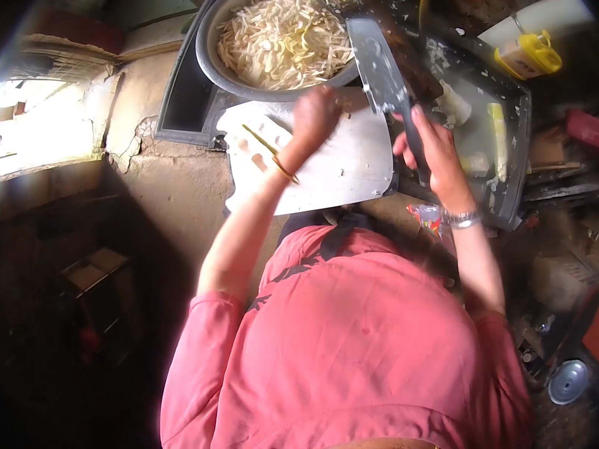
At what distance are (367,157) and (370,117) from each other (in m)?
0.10

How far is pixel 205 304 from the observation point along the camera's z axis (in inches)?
9.56

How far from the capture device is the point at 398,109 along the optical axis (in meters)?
0.28

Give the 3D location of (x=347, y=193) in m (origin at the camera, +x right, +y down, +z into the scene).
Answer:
(0.104, -0.068, 0.494)

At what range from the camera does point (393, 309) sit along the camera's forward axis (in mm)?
192

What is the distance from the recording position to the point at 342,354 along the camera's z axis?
0.16 m

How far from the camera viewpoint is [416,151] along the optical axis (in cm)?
28.0

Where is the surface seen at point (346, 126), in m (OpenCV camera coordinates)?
(0.103, -0.218, 0.471)

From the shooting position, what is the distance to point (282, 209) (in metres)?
0.50

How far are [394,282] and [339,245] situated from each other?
0.13 meters

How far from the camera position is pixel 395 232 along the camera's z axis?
1.36 m

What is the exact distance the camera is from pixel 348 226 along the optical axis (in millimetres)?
403

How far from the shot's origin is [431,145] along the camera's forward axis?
0.25 m

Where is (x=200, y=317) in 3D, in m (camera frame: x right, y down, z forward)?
(-0.114, 0.104, 0.228)

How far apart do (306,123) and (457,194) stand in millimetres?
235

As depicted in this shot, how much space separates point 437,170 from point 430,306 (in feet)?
0.60
